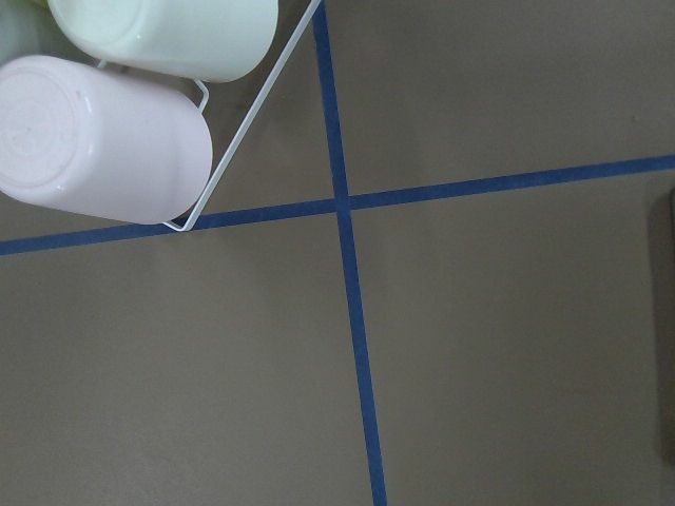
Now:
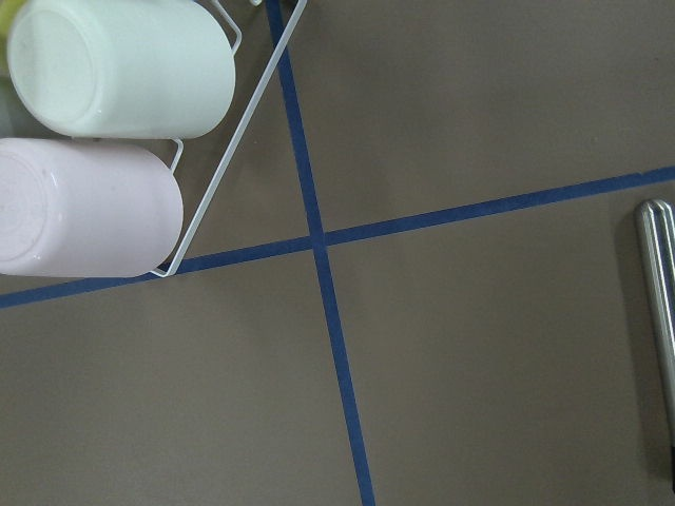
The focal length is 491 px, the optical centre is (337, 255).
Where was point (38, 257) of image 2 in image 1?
[62, 188]
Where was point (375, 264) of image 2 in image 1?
[400, 232]
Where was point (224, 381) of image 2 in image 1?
[236, 343]
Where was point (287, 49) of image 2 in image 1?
[323, 2]
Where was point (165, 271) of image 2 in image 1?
[180, 226]
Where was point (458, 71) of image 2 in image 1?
[500, 36]
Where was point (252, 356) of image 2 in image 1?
[267, 320]
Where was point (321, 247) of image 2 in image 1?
[345, 211]
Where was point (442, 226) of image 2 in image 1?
[472, 197]
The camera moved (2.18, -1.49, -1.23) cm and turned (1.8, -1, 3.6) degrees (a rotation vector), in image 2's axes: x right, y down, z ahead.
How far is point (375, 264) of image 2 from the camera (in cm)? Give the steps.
Match in image 1: (400, 232)
Lens distortion: small
Without the rotation = (400, 232) rotated by (-1.8, 1, -3.6) degrees = (408, 243)
Parallax in x = 408 - 375 = 33 px
Pixels from centre = 408 - 337 = 71 px
Depth = (focal length · move right - pixels from centre · move ahead) / parallax = (491 · 2.18 - 71 · (-1.23)) / 33 = (1070.38 - (-87.33)) / 33 = 1157.71 / 33 = 35.1 cm
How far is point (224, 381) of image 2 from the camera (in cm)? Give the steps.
Match in image 1: (236, 343)
Lens distortion: small
Without the rotation = (236, 343) rotated by (-1.8, 1, -3.6) degrees = (251, 365)
Parallax in x = 251 - 224 = 27 px
Pixels from centre = 251 - 337 = -86 px
Depth = (focal length · move right - pixels from centre · move ahead) / parallax = (491 · 2.18 - (-86) · (-1.23)) / 27 = (1070.38 - 105.78) / 27 = 964.6 / 27 = 35.7 cm
